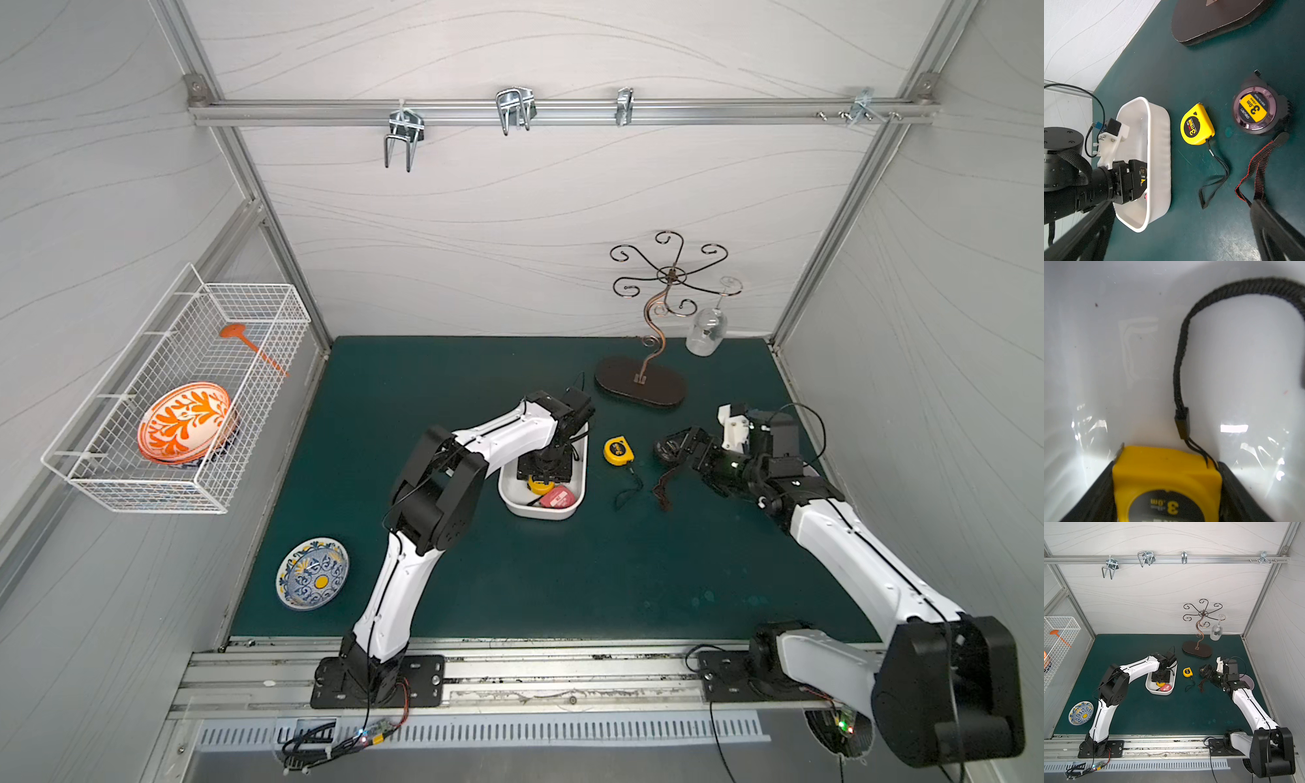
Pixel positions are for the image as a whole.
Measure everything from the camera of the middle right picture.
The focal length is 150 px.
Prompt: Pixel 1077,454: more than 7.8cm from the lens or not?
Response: yes

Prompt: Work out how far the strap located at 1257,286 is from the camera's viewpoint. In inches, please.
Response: The strap located at 1257,286 sits about 2.4in away.

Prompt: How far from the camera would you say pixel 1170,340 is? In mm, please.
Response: 70mm, roughly.

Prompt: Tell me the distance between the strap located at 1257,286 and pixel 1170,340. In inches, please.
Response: Looks like 1.6in.

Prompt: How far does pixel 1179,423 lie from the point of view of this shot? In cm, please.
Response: 8.2cm, roughly.

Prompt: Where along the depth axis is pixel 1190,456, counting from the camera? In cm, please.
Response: I'd estimate 9.1cm.

